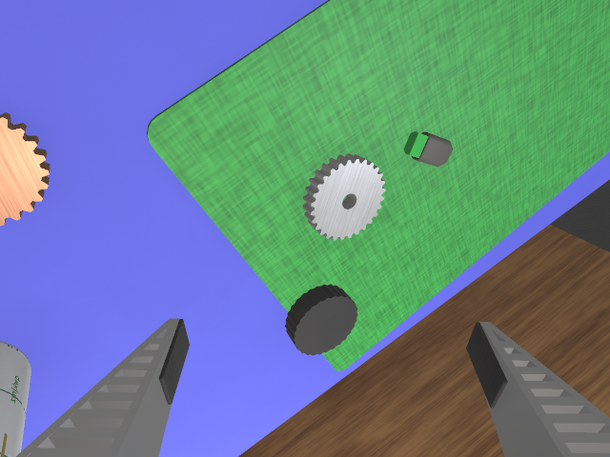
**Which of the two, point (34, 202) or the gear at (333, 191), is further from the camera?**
gear at (333, 191)

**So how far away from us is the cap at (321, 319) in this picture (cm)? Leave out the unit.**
29.2

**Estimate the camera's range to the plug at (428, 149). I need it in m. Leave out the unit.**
0.271

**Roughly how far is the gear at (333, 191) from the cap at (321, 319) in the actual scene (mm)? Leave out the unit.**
103

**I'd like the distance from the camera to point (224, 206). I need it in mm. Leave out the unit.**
229

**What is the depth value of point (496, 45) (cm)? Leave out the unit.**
27.0

